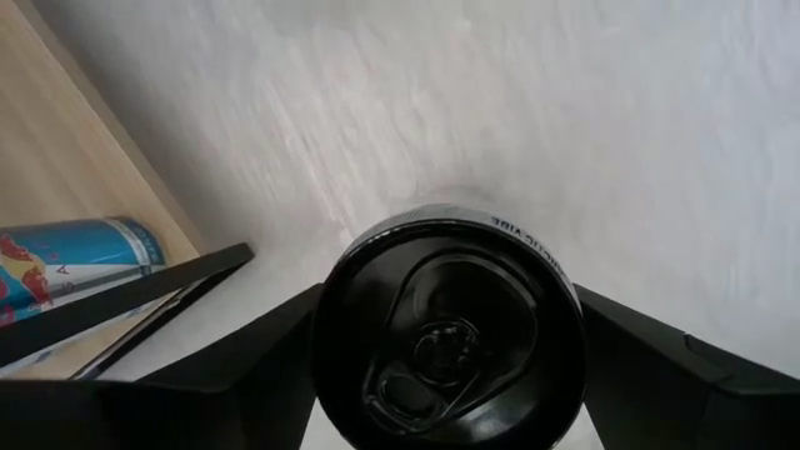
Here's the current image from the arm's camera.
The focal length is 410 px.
To line the canned beverage at pixel (68, 260) up with the gripper, the robot's other arm would have to move it in this image to the right.
Vertical direction in the photo, the canned beverage at pixel (68, 260) to the light-brown shelf board at pixel (76, 170): up.
With the camera unmoved, the horizontal direction the light-brown shelf board at pixel (76, 170) must move in to be centred is right.
